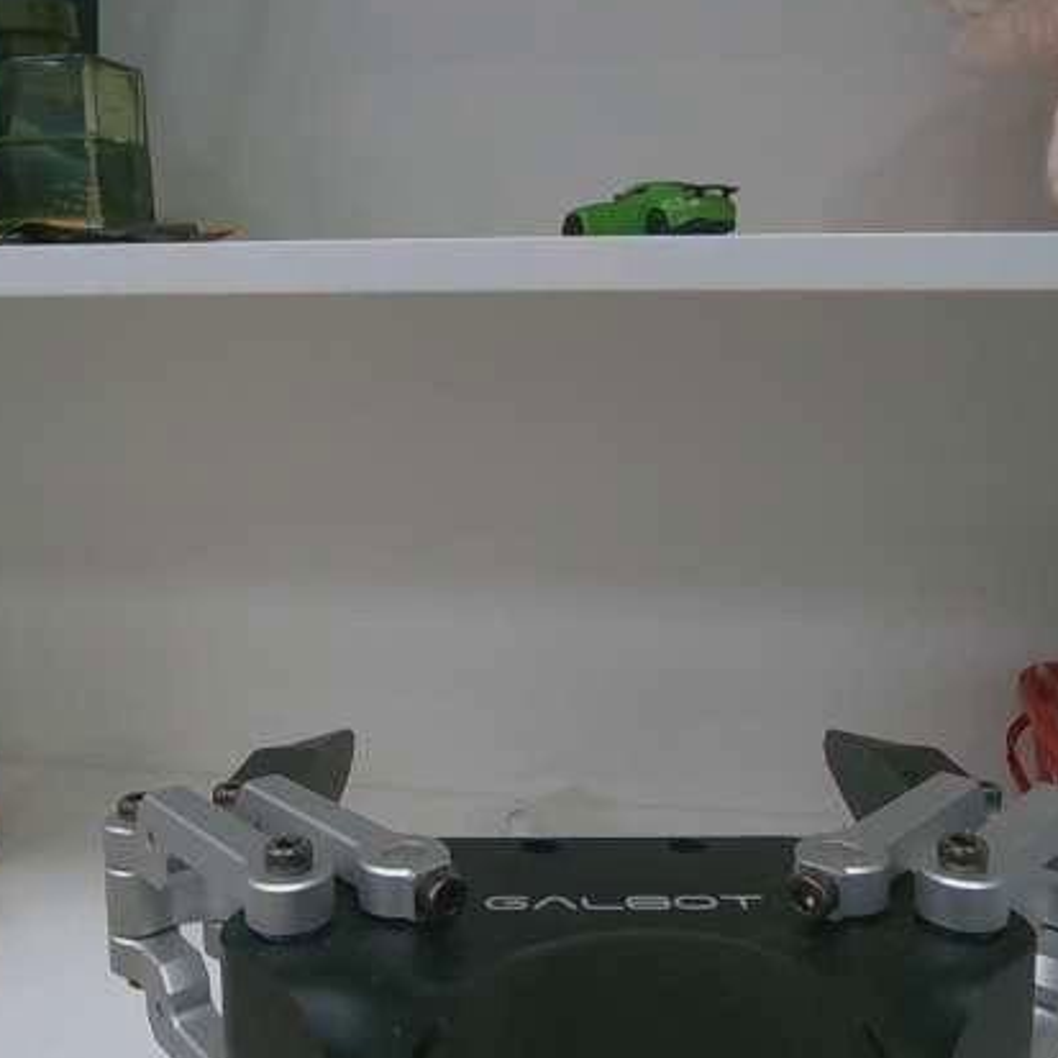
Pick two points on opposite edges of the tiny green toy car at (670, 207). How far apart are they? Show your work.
Real size ≈ 7.1 cm
Edges: (574, 209), (735, 206)
Size in the image = √((735 − 574)² + (209 − 206)²) = 161 px
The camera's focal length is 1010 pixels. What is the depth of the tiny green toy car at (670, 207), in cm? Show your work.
Distance from the camera = focal length × real size ÷ size in the image = 1010 × 7.1 ÷ 161 = 44.5 cm
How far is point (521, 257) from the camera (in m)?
0.344
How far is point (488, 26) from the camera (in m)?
0.553
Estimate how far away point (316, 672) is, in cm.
66.2
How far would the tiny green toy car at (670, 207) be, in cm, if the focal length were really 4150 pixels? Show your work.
Distance from the camera = focal length × real size ÷ size in the image = 4150 × 7.1 ÷ 161 = 183.0 cm
